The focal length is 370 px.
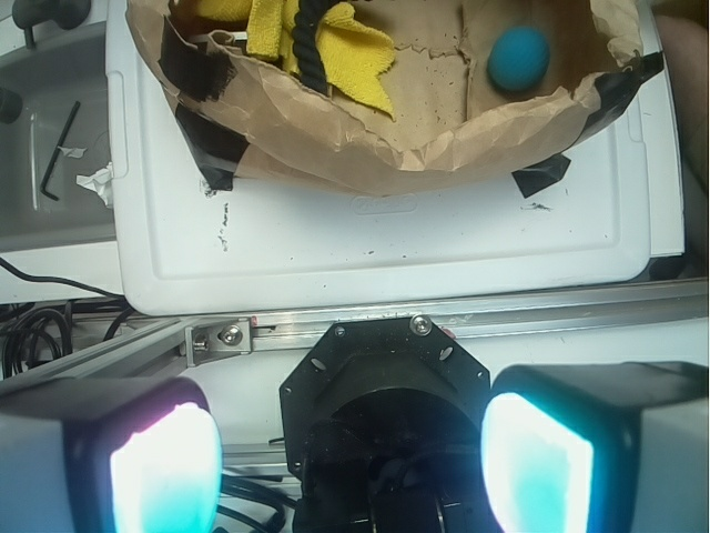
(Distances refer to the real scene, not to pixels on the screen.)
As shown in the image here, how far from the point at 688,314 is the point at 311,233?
312 millimetres

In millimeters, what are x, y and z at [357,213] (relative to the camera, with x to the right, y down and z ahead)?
(16, -44, 283)

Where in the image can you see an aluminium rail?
[444,323]

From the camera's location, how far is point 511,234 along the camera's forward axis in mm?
277

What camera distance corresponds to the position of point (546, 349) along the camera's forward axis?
272mm

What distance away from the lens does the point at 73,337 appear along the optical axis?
0.29m

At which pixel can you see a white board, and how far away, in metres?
(389, 239), 0.281 metres

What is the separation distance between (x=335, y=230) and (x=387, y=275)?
5.3 cm

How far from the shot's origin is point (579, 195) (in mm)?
277

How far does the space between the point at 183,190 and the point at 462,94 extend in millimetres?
235

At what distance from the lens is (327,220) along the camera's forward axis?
28.3 centimetres

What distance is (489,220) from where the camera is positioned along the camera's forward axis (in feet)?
0.91

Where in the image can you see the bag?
(333, 139)

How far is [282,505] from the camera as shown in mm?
271

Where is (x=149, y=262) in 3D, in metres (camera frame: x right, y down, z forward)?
(-0.149, -0.007, 0.285)

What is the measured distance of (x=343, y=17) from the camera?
0.26m

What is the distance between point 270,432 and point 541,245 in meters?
0.25

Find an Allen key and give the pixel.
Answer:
(58,151)
